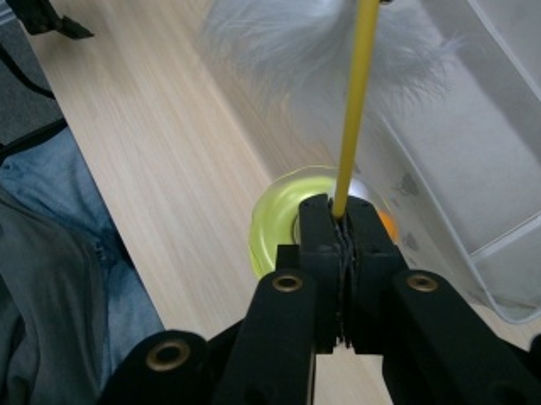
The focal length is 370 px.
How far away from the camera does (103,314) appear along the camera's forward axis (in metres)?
0.473

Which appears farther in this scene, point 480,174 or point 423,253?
point 480,174

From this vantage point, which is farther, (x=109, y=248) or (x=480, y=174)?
(x=109, y=248)

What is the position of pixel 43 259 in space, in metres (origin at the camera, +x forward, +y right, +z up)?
(0.436, -0.256, -0.064)

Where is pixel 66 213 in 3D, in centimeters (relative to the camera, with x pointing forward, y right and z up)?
(51.0, -26.9, -1.5)

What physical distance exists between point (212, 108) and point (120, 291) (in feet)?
0.888

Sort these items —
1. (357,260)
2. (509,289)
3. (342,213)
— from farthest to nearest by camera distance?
(509,289) → (342,213) → (357,260)

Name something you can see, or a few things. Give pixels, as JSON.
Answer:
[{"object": "thin yellow wand", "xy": [357, 102]}]

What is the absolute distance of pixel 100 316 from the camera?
471 mm

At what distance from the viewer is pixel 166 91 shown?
50.2 centimetres

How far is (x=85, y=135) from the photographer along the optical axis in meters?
0.503

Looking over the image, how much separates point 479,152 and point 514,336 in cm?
22.5

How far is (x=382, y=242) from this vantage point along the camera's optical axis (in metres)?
0.083

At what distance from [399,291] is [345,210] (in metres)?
0.043

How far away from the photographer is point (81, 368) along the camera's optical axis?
455 millimetres

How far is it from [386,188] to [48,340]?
40.1 centimetres

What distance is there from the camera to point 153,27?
0.520 meters

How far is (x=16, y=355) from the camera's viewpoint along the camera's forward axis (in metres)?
0.426
